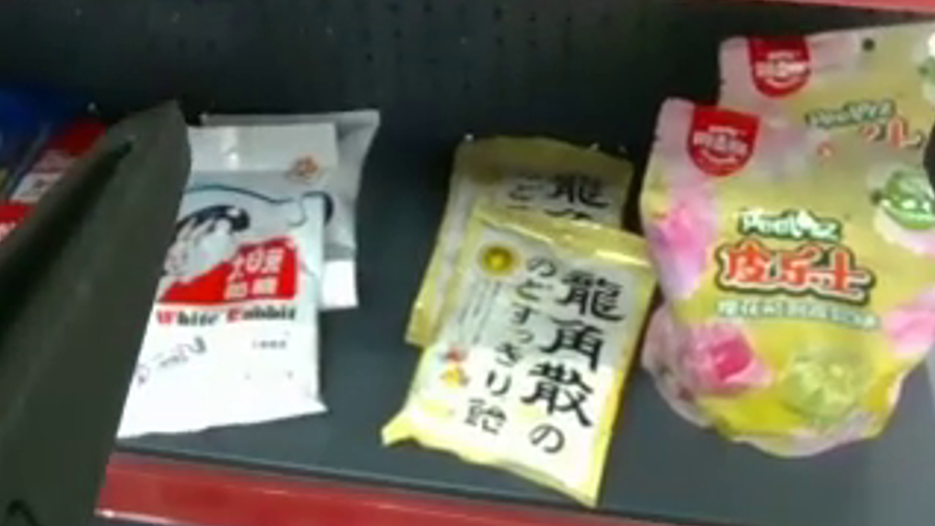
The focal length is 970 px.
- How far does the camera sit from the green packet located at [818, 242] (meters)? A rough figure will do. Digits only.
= 0.50
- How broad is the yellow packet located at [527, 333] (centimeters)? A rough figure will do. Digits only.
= 12
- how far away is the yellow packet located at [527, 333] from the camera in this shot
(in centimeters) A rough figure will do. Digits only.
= 61
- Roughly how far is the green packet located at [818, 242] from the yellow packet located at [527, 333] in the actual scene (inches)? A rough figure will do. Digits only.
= 8
